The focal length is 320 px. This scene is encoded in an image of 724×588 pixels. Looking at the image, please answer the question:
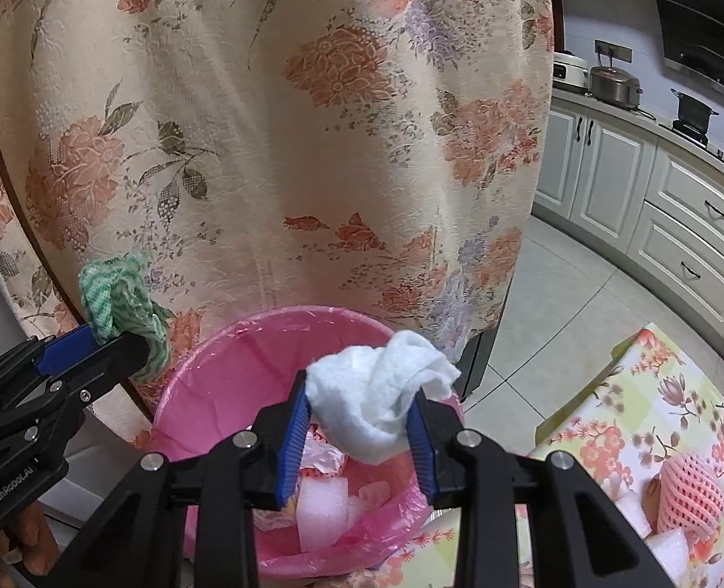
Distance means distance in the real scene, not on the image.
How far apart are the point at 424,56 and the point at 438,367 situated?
10.79 inches

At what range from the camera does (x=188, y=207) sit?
9.05 inches

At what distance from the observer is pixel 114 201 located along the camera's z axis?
168 mm

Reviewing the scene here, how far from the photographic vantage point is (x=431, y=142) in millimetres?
279

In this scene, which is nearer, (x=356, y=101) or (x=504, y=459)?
(x=504, y=459)

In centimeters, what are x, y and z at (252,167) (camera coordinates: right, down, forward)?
(-9.1, -10.7, 24.1)

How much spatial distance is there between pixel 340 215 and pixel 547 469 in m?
0.263

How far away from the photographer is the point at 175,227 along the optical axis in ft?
0.747

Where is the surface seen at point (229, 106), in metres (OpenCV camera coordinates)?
(-0.102, -0.147, 0.200)

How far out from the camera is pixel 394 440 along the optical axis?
4.17 inches

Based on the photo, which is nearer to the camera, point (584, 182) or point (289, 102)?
point (289, 102)

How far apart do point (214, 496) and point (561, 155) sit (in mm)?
1805

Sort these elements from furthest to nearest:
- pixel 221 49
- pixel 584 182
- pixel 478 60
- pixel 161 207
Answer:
pixel 584 182, pixel 478 60, pixel 161 207, pixel 221 49

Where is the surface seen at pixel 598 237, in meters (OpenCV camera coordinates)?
(1.249, -0.304, 1.315)

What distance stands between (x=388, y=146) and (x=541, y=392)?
96.8 centimetres

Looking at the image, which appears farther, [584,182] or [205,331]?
[584,182]

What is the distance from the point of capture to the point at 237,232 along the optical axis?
267mm

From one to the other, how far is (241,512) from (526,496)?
0.228ft

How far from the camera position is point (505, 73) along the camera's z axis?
284mm

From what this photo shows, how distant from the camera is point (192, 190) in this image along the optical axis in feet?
0.733

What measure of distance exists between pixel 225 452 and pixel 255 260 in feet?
0.804

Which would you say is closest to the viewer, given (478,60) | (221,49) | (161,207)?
(221,49)

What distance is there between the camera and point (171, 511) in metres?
0.053
